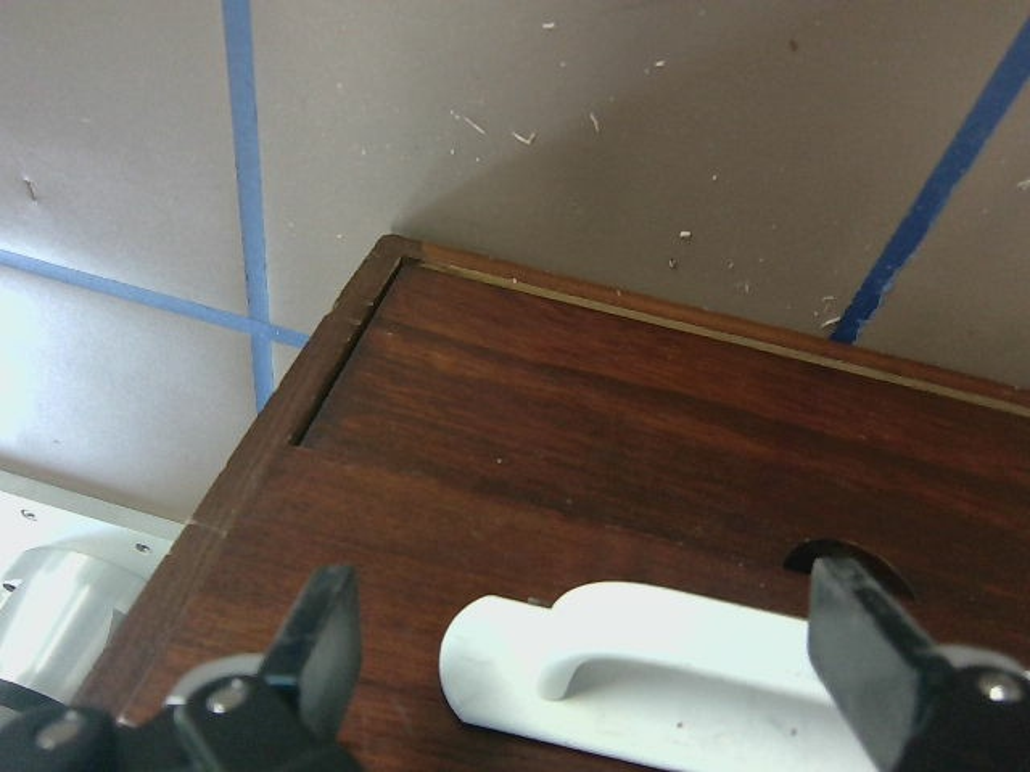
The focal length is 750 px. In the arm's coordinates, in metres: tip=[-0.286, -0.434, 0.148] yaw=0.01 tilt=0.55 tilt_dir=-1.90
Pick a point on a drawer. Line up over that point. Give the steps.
Drawer: pixel (644, 433)
Where the gripper would land: (649, 214)
Gap right in the picture ≈ 0.008 m
Gap up in the picture ≈ -0.037 m
Picture right, in the arm's axes = (cos(yaw), sin(yaw)) = (cos(0.01), sin(0.01)) = (1.000, 0.010)
Picture up, in the arm's axes = (-sin(yaw), cos(yaw)) = (-0.010, 1.000)
Move = gap right × picture right + gap up × picture up = 0.008 × (1.000, 0.010) + (-0.037) × (-0.010, 1.000) = (0.008, -0.037) m
Goal = tip + move = (-0.286, -0.434) + (0.008, -0.037) = (-0.278, -0.471) m
Length of the move = √(0.008² + (-0.037)²) = 0.038 m
Already lined up (within 0.02 m)? 0.038 ≥ 0.02, so no
